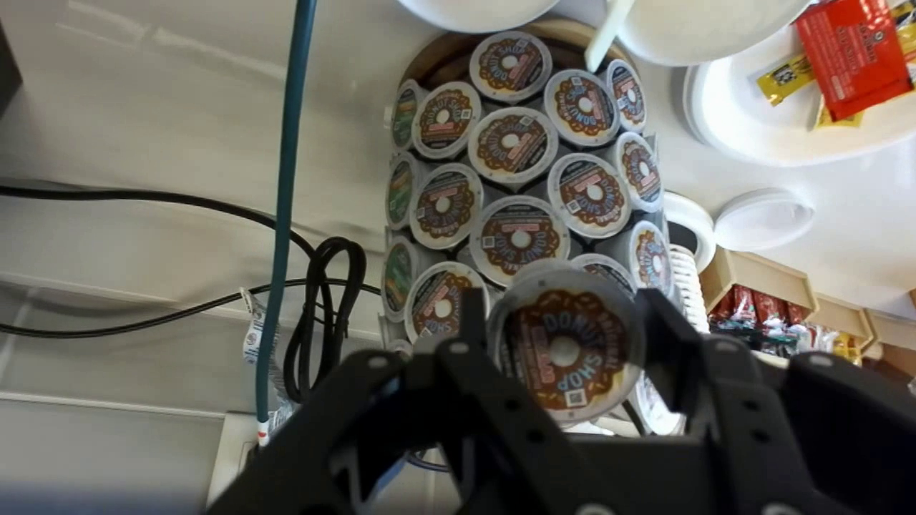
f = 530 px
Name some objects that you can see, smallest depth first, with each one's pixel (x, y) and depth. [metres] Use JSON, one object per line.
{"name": "teal cable", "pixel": [280, 273], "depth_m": 0.331}
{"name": "red packet", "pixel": [854, 51], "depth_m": 0.345}
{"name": "white oval plate", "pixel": [730, 111], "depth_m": 0.407}
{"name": "white plastic lid", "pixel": [763, 219], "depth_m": 0.534}

